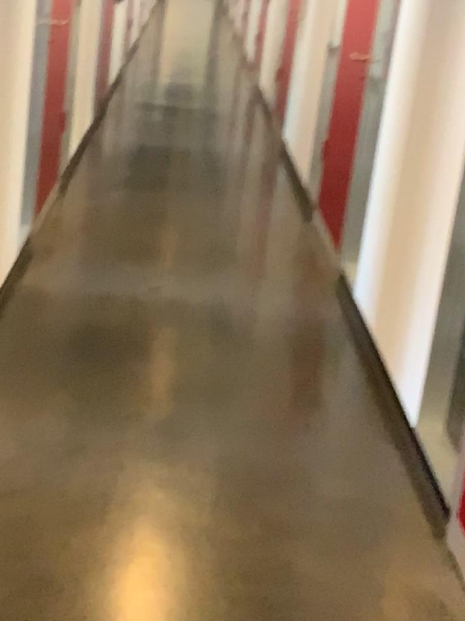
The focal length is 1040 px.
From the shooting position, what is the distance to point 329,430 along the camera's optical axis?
3479mm

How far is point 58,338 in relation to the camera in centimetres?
385

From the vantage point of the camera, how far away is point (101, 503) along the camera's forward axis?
9.43 feet

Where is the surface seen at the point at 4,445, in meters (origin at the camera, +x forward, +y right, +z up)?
(3.08, -0.67, -0.39)

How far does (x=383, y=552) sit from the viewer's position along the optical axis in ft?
9.35

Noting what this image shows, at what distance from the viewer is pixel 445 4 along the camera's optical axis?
11.6 feet

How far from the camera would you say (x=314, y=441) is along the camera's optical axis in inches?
134

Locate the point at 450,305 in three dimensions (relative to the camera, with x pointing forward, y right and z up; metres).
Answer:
(3.26, 0.67, 0.02)

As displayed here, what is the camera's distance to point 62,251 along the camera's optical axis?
4.81 meters

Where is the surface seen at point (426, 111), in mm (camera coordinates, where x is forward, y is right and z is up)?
(3652, 687, 704)

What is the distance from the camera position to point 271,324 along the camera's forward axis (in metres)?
4.29

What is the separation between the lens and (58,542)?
2.67 m
